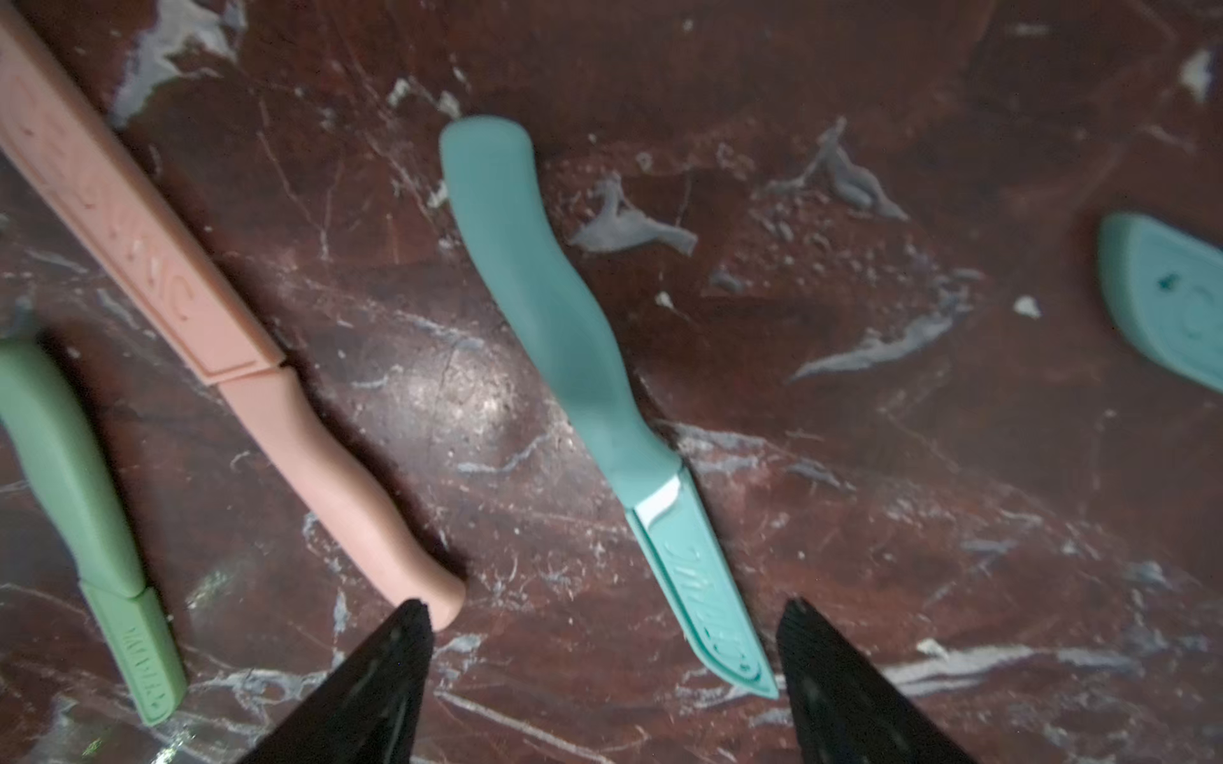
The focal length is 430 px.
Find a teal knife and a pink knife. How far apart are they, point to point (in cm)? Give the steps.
Teal knife: pixel (569, 344), depth ≈ 9.4 cm
Pink knife: pixel (252, 370), depth ≈ 10.5 cm
Difference across the image ≈ 7.8 cm
Depth difference = 10.5 - 9.4 = 1.1 cm
Distance = √(difference across the image² + depth difference²) = √(7.8² + 1.1²) = 7.9 cm
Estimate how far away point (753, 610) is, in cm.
13.2
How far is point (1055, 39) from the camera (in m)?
0.07
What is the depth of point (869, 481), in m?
0.11
